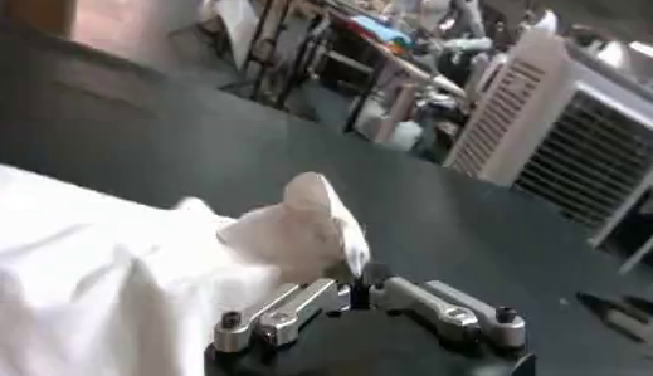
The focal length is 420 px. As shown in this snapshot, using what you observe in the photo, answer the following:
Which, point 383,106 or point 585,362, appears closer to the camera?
point 585,362

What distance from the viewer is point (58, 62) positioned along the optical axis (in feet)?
1.516

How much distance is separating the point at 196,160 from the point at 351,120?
2.356m

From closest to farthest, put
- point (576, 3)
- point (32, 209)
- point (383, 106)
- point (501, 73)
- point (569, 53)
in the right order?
point (32, 209) < point (569, 53) < point (501, 73) < point (383, 106) < point (576, 3)

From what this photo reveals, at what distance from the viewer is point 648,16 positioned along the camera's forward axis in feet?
18.467

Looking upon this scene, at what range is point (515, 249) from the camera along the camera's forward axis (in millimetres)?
610

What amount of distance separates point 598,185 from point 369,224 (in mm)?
1386

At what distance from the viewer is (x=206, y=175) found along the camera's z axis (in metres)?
0.413

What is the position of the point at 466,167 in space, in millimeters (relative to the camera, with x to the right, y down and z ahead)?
(565, -82, 1664)

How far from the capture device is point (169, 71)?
2.678 metres

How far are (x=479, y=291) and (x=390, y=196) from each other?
167mm

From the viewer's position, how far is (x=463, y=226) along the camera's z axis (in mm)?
592

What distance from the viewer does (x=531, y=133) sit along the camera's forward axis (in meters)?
1.394

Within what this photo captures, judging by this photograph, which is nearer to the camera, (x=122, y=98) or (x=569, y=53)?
(x=122, y=98)

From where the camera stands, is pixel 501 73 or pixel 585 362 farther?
pixel 501 73

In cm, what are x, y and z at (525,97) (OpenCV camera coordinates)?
(70.7, -32.2, 144.4)

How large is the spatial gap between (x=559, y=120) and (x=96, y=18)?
2.985 metres

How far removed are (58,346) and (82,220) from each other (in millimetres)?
101

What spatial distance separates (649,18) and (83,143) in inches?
294.27

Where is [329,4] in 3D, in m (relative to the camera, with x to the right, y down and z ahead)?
(0.016, -1.120, 2.487)

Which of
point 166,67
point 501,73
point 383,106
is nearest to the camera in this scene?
point 501,73

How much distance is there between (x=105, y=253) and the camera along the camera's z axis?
0.849ft

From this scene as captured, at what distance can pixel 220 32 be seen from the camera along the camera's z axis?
3422mm
